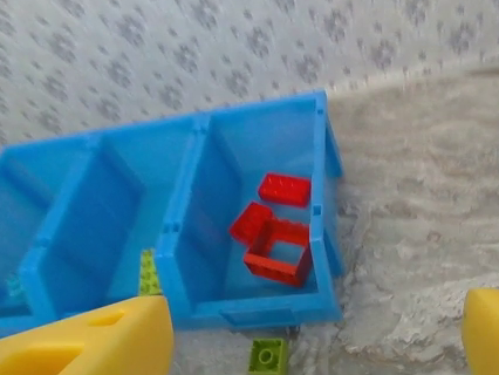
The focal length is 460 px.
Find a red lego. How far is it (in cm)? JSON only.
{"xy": [279, 230], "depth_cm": 52.6}
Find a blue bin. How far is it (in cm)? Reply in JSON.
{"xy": [60, 218], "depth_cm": 49.2}
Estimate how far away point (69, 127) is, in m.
0.794
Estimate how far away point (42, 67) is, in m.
0.707
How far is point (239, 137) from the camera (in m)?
0.575
